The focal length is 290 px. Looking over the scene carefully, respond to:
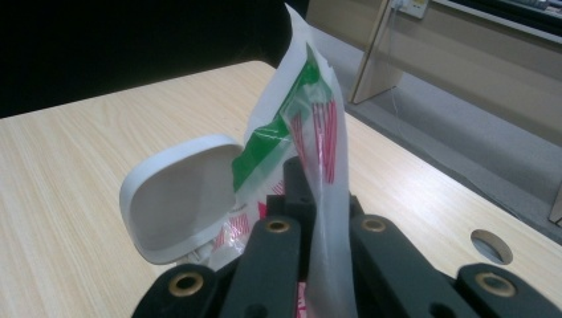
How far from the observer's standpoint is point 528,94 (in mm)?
1318

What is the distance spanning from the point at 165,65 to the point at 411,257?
862 millimetres

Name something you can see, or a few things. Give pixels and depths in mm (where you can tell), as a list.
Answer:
- bag [298,107]
- lid [179,199]: 157 mm

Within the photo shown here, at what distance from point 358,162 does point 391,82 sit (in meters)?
1.884

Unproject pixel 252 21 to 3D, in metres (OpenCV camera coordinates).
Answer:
(-0.093, -0.456, 0.955)

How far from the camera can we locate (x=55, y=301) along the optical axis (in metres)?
0.241

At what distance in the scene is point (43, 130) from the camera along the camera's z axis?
1.266 ft

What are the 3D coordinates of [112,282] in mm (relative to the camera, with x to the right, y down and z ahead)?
(-152, 112, 258)

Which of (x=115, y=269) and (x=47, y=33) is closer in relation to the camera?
(x=115, y=269)

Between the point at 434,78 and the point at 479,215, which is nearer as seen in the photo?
the point at 479,215

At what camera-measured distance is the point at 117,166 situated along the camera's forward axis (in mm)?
360

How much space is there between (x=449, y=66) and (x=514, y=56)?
10.22 inches

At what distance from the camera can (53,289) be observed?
0.248m

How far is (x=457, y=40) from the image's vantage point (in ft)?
4.520

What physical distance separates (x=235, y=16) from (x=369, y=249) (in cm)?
96.4

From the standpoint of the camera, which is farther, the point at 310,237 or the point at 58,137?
the point at 58,137

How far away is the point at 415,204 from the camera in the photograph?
1.300 ft

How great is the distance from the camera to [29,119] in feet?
1.302
